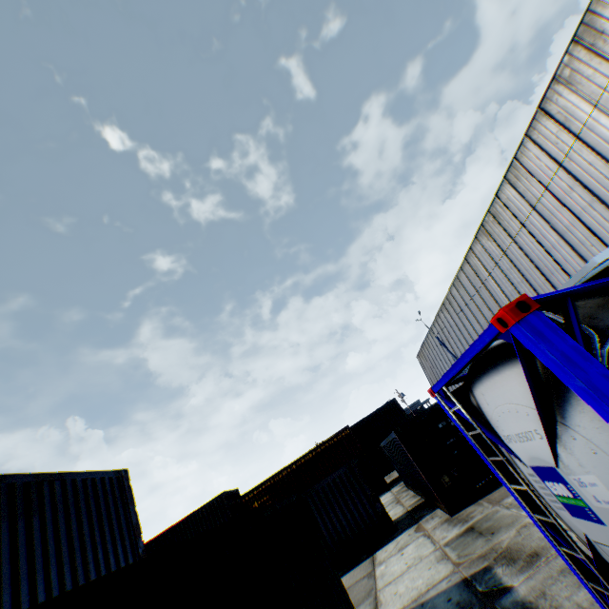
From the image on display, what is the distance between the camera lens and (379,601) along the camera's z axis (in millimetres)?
7496

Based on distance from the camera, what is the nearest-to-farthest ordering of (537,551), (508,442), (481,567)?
(508,442) < (537,551) < (481,567)

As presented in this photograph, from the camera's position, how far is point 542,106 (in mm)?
15164

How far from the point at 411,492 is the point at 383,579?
1064 cm

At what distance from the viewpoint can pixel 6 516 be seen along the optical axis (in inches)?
220

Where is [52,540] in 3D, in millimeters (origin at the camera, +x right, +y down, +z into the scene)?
(-5027, 4723, 6082)

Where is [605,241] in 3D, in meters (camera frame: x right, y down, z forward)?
(14.31, -3.01, 14.47)

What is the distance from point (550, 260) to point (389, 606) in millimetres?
19231

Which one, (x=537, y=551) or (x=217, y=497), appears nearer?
(x=537, y=551)

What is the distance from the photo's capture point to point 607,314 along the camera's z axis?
2398mm

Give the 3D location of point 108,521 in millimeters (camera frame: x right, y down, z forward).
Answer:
(-4821, 5361, 7508)

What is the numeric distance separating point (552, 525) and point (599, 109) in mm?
17073

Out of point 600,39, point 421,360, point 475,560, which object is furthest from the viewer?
point 421,360

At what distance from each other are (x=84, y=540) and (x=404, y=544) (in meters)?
9.36

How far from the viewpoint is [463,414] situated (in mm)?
4055

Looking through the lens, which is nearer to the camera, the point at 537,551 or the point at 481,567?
the point at 537,551

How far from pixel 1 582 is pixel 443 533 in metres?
10.2

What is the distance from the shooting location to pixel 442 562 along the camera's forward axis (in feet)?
24.0

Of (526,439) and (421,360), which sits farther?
(421,360)

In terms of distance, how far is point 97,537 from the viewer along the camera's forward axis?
699 centimetres

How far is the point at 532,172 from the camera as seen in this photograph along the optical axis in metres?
17.1

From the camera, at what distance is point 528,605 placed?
4.42m

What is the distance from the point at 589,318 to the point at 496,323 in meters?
0.84
